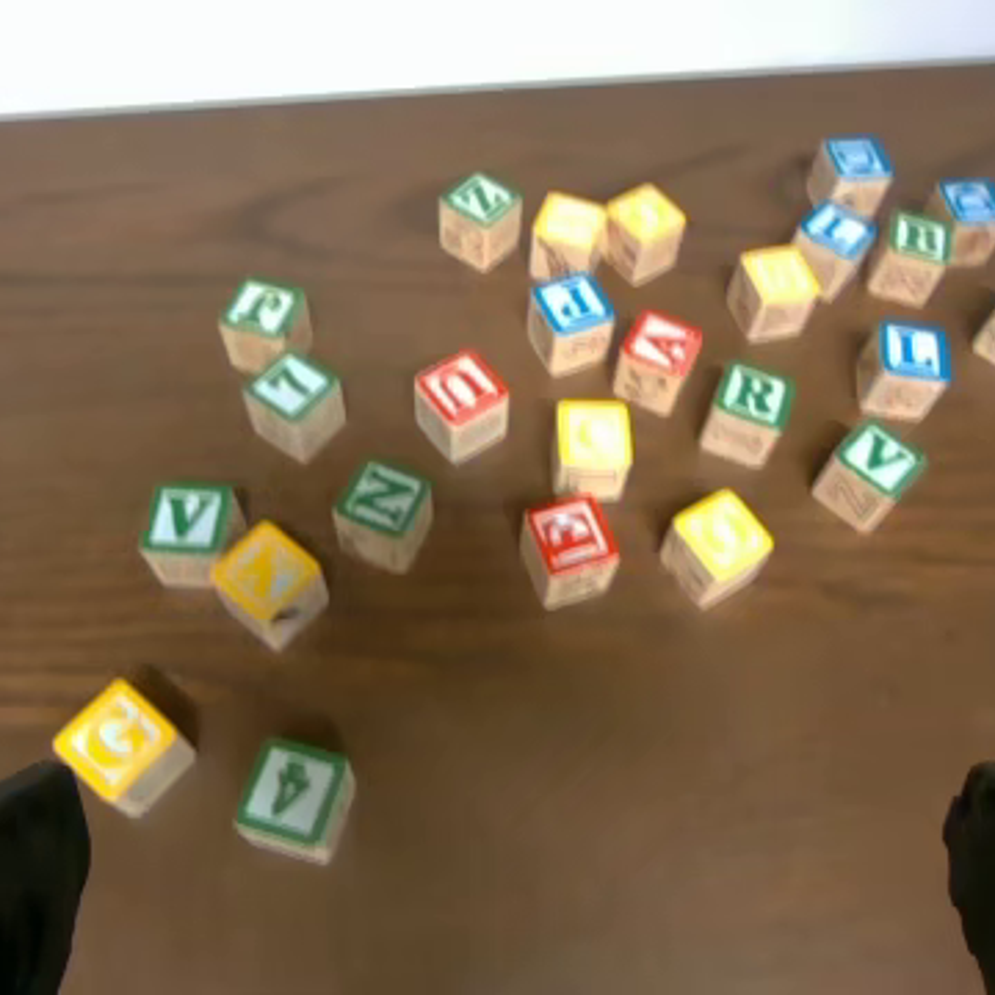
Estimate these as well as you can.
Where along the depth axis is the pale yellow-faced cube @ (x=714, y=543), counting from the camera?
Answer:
35.0 cm
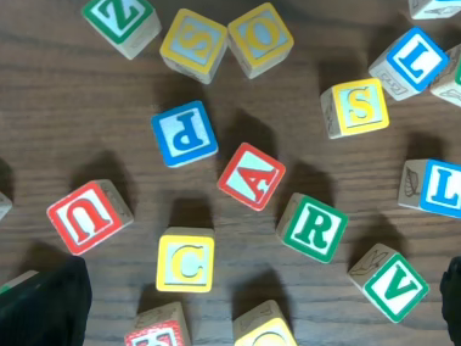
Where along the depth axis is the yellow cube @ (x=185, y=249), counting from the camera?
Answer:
21.4 cm
